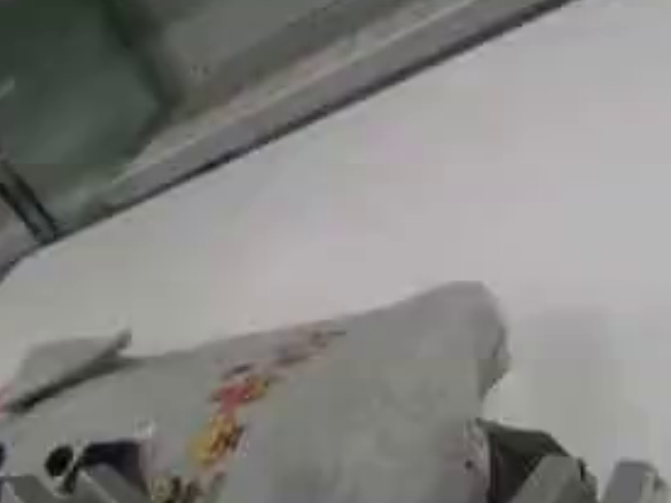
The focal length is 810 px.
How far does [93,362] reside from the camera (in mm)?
380

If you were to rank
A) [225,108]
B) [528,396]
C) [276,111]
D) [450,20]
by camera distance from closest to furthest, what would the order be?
1. [528,396]
2. [450,20]
3. [276,111]
4. [225,108]

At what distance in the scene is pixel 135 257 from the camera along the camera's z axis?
621 mm

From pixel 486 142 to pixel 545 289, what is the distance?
0.499 ft

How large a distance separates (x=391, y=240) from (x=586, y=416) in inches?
7.03

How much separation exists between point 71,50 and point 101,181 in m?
0.230

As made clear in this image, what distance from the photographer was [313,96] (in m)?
1.040

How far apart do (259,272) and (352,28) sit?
0.794 meters

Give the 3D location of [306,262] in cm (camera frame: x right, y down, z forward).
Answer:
(-1.6, 0.6, 44.0)

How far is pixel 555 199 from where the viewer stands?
351 millimetres

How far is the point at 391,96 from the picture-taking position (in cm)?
59.5

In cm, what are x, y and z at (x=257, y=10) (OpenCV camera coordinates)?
(-13.6, -41.3, 140.0)

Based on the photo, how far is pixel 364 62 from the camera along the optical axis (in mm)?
995

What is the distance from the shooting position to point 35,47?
123.5 cm

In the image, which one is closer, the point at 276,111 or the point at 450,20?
the point at 450,20

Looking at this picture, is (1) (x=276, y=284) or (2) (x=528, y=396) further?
(1) (x=276, y=284)

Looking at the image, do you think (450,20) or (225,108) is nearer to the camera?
(450,20)

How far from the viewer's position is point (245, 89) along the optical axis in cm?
124.4

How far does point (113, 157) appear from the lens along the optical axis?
1316mm

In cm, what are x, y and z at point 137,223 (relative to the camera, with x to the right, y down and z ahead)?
(-17.3, -2.4, 70.0)

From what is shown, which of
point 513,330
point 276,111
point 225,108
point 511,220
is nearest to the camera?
point 513,330

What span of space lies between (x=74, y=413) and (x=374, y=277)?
14.7 cm

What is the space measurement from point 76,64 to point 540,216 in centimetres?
112.9
